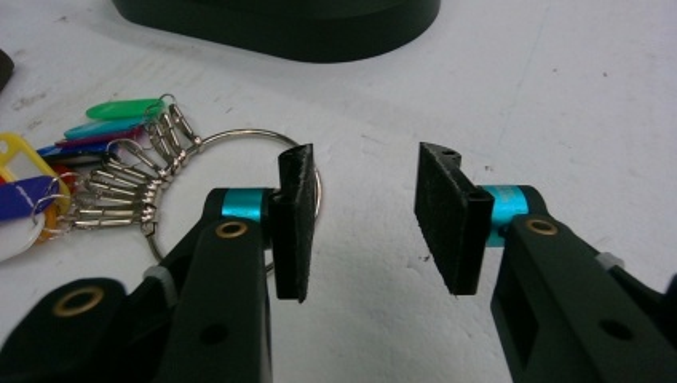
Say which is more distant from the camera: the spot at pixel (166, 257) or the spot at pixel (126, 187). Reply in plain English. I'd go with the spot at pixel (126, 187).
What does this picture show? A gripper with two open black jaws is held over a scuffed white surface, where a metal ring with colorful tags on clips lies at the left and a dark object sits at the top.
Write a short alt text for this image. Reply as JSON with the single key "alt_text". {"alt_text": "Open black gripper jaws above a white surface, with a metal ring of colorful plastic tags on the left"}
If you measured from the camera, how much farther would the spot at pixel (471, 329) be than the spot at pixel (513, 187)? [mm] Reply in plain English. by 38 mm
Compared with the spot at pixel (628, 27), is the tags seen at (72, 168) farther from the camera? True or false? False.
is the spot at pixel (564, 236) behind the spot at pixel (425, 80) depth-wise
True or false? False.
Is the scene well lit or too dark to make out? Well lit
